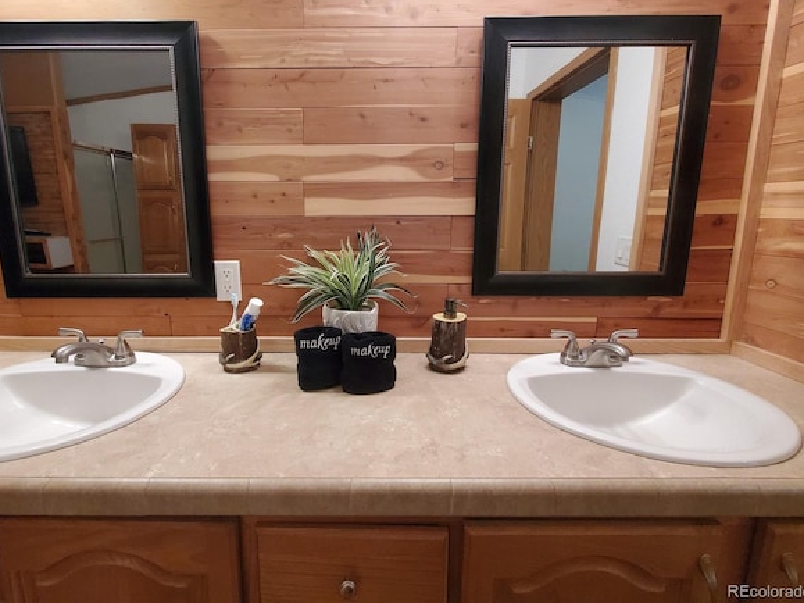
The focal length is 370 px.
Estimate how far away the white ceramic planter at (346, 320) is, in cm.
92.5
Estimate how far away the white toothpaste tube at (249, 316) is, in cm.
94.7
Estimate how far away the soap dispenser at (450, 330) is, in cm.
94.1
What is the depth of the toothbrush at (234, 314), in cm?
101.1
